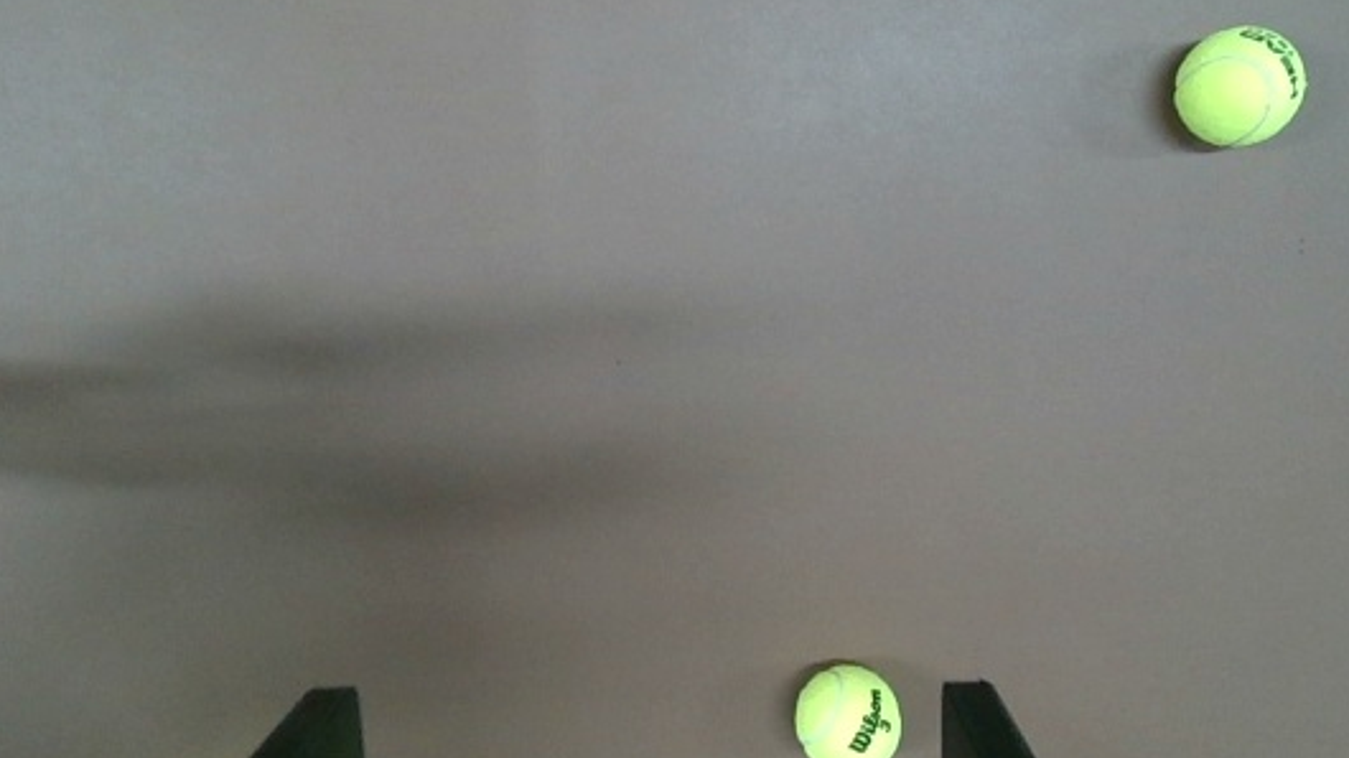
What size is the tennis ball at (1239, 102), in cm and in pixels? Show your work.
True size ≈ 6.5 cm
Endpoints: (1239, 29), (1239, 146)
Size in the image = 146 - 29 = 117 px
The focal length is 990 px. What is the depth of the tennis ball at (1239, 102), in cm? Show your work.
Distance from the camera = focal length · true size / size in the image = 990 · 6.5 / 117 = 55.0 cm
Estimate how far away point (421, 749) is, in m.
0.687
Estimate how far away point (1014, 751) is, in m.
0.129
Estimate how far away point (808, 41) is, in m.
0.597
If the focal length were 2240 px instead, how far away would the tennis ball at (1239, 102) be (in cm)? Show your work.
Distance from the camera = focal length · true size / size in the image = 2240 · 6.5 / 117 = 124.4 cm
